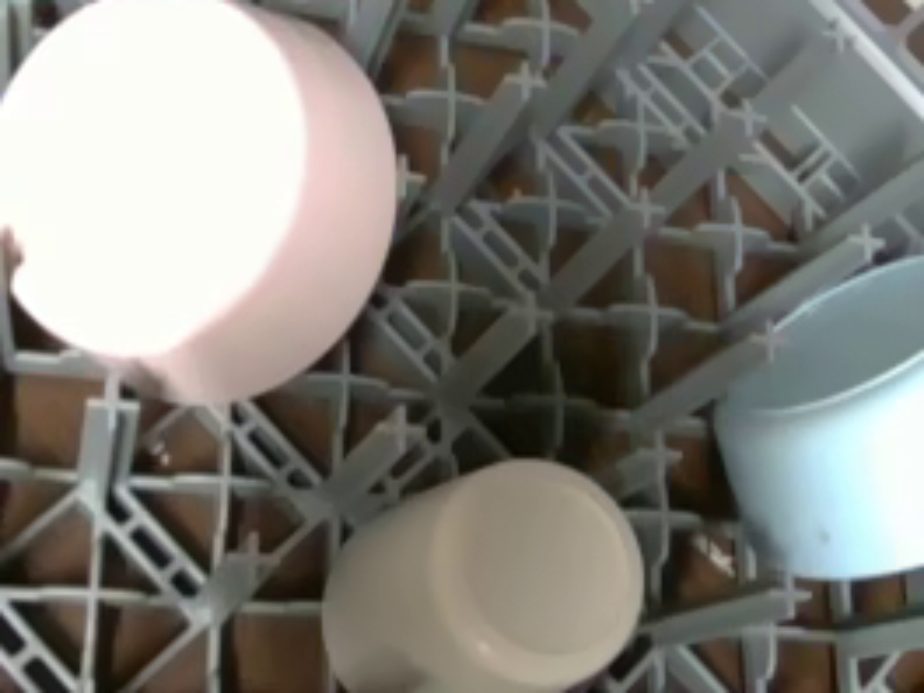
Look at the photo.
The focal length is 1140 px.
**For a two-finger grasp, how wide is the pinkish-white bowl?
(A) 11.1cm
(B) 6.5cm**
(A) 11.1cm

